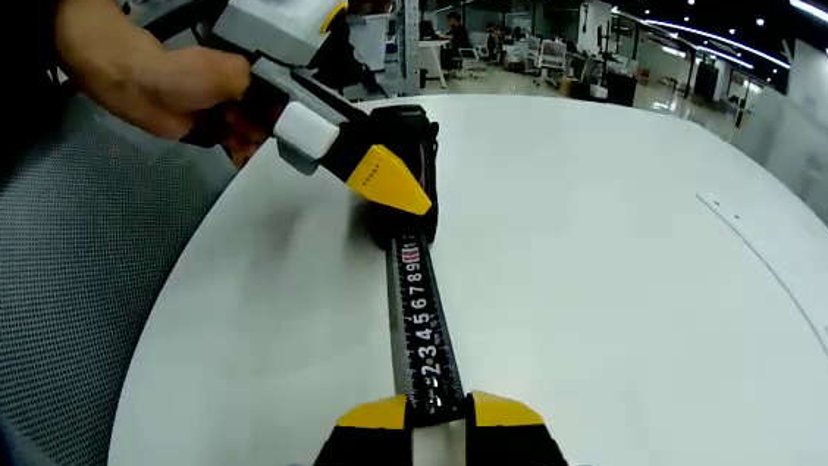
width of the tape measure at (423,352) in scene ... 2.8 centimeters
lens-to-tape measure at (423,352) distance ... 14.1 centimeters
